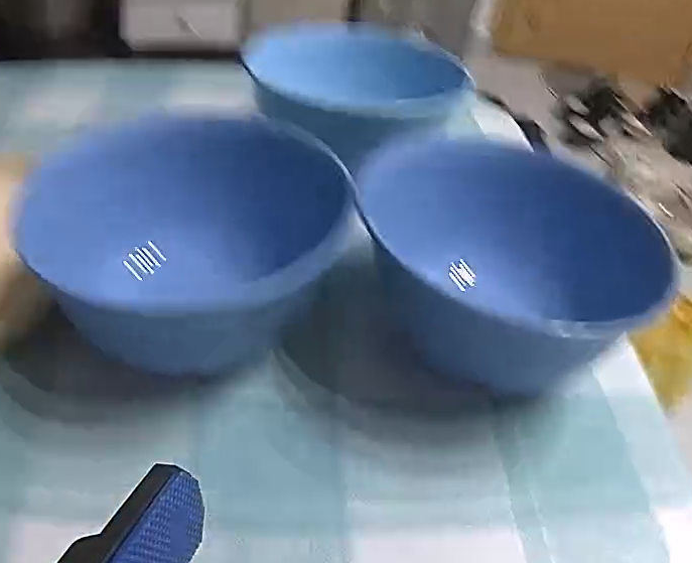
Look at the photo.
Q1. The surface at (489, 55) to the surface at (169, 256), how far (metres)?
A1. around 2.113 metres

Q2. Tell me how far into the scene the surface at (543, 537) sits, measured from the camera. (Unit: metres)
A2. around 0.267 metres

Q3. Estimate how far from the lens the surface at (122, 90) is. (Unit: metres)
A3. around 0.596 metres

Q4. Quick one: depth of the surface at (30, 313) (metres)?
A4. around 0.343 metres

Q5. Distance of the surface at (518, 549) from the lens (metres)?
A5. around 0.261 metres

Q6. What distance separates the surface at (169, 256) from the camera (metres)?
A6. around 0.368 metres

Q7. How long would a straight line from the surface at (518, 549) to the surface at (30, 313) be (metres)?
A7. around 0.303 metres

